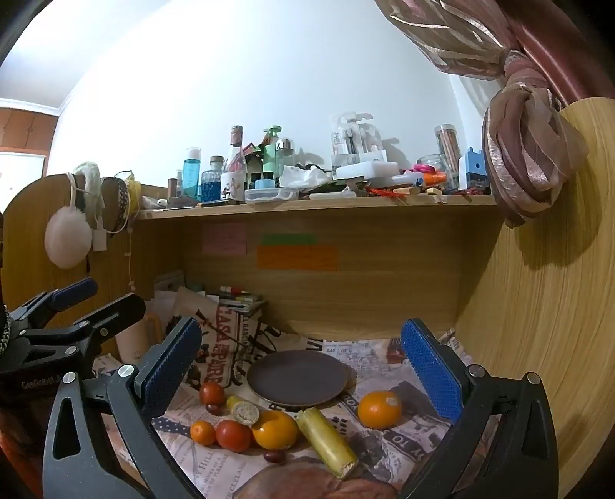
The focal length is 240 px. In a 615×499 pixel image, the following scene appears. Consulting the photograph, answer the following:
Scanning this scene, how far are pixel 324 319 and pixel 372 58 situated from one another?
0.752m

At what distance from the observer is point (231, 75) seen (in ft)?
1.961

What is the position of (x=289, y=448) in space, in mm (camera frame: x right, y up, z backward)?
(-15, -262, -242)

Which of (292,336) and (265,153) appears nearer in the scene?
(265,153)

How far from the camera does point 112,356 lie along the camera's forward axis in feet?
1.243

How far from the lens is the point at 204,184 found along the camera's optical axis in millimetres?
439

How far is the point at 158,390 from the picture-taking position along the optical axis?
63 millimetres

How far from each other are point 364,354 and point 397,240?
11.31 inches

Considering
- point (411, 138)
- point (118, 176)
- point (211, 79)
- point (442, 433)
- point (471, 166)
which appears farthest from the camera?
point (211, 79)

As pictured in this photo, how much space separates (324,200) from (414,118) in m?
0.399

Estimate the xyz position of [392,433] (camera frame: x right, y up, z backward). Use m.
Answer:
(0.133, -0.260, -0.253)

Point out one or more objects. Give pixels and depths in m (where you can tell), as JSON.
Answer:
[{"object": "lone orange", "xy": [379, 409], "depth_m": 0.268}, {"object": "side panel", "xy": [538, 307]}, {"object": "dark plate", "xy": [296, 378], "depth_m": 0.420}, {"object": "wooden shelf", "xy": [319, 209], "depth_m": 0.361}]

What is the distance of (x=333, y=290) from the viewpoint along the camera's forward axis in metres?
0.571

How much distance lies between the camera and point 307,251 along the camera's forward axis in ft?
1.899

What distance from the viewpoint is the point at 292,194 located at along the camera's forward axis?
1.165 ft

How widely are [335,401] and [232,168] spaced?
0.463m

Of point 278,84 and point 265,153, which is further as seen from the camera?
point 278,84

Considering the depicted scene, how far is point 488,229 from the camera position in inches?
13.43
